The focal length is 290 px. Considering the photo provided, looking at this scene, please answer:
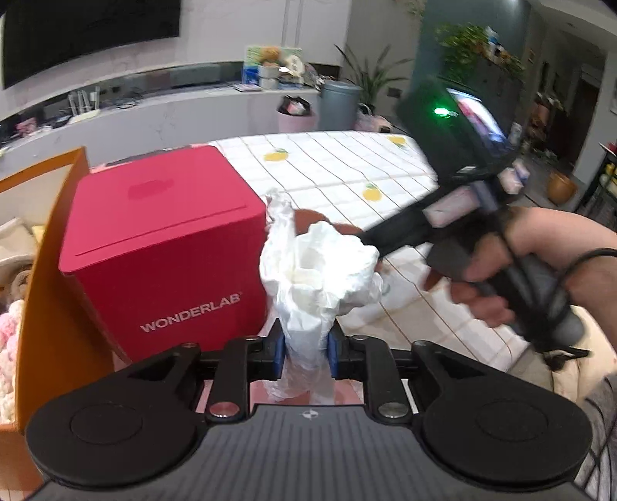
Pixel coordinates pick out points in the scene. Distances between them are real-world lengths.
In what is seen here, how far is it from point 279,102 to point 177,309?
170.8cm

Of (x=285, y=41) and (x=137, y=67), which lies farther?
(x=285, y=41)

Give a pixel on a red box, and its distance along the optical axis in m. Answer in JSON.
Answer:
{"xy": [166, 246], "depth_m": 0.126}

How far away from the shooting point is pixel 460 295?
0.202 metres

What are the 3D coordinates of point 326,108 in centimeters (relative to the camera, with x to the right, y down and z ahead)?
(9.3, -90.0, 158.5)

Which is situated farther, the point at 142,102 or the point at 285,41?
the point at 285,41

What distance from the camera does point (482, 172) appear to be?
13.8cm

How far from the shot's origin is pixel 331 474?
45 millimetres

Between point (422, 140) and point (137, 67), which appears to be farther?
point (137, 67)

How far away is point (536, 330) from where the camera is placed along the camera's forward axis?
0.522 feet

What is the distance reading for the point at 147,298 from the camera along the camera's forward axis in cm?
13.7

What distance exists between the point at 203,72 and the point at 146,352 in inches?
72.60

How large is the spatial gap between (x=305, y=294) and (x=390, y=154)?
57.9 centimetres

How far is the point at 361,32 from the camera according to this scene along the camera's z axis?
164.2 centimetres

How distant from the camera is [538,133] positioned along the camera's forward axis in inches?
125.22

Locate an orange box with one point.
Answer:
[53,308]

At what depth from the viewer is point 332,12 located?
4.774ft

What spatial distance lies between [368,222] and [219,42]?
1699 millimetres

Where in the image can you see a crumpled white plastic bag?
[319, 269]

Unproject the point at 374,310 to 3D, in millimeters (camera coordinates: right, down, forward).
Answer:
(63, 54, 279)
